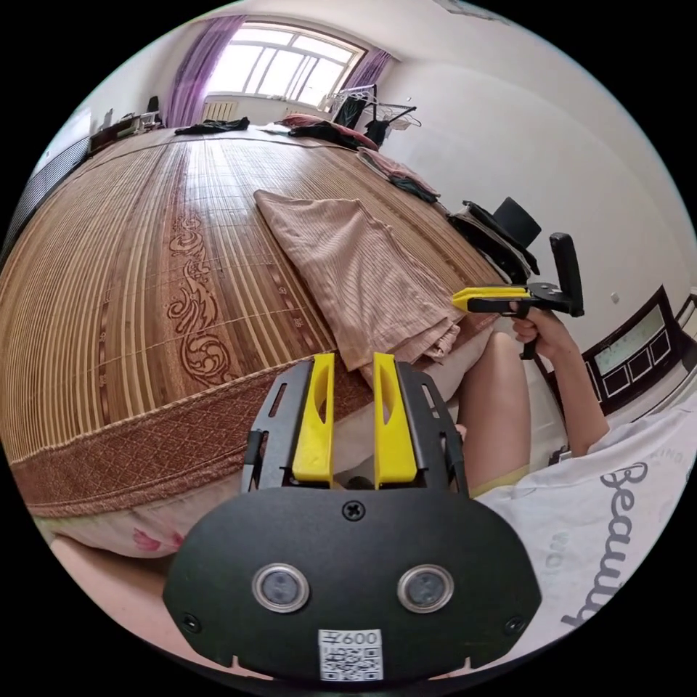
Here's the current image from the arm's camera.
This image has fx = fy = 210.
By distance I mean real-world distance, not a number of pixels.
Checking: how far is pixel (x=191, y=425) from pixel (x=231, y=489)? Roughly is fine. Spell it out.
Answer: Eight centimetres.
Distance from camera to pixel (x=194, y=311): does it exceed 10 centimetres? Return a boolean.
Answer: True
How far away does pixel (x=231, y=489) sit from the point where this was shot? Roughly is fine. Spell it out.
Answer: Sixteen centimetres.
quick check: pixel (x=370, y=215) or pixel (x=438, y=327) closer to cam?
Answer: Pixel (x=438, y=327).
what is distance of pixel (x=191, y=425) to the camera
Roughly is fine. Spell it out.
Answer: Sixteen centimetres.
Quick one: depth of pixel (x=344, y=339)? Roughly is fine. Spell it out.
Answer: Twenty-eight centimetres.
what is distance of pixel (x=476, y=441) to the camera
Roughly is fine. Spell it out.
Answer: Forty-three centimetres.
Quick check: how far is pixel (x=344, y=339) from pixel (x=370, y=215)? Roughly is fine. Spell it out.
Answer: Forty-three centimetres.
